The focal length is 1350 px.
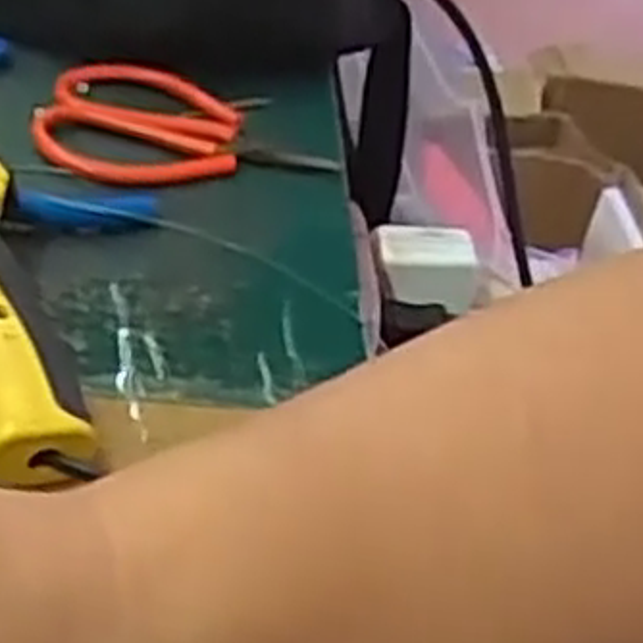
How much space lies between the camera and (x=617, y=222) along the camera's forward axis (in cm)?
107.1

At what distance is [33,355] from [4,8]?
238 mm

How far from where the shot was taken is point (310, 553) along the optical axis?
0.26m

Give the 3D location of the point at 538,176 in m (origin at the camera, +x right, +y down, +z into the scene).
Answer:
(0.175, -0.118, 1.131)

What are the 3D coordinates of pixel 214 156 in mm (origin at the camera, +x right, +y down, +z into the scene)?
(-41, -63, 520)

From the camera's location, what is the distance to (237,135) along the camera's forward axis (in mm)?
533

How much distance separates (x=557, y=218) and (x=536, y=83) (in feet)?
1.95

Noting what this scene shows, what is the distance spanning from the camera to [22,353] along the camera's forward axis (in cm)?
37.7

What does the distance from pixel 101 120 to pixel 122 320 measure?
114 millimetres

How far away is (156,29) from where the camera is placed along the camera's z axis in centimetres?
54.7

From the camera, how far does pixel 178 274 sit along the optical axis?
1.522 ft

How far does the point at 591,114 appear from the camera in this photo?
1.71m

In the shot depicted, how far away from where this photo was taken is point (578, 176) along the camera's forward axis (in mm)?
1136

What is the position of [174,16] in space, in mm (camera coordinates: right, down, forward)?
(-61, -125, 552)

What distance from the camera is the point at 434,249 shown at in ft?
1.98
